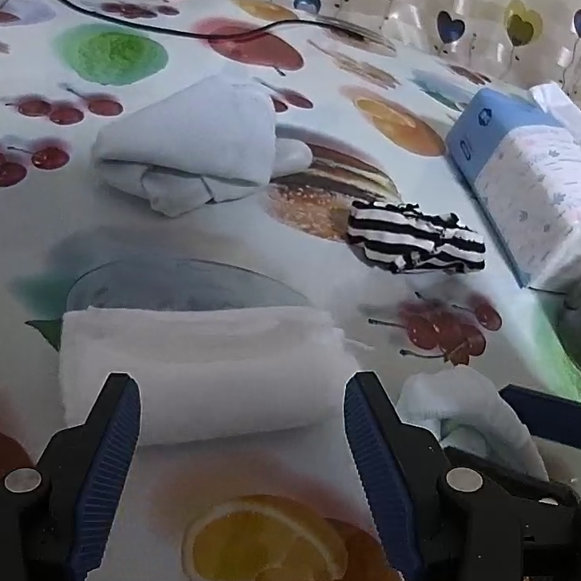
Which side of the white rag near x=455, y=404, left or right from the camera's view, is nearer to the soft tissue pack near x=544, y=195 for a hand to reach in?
right
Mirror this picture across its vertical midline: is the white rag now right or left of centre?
left
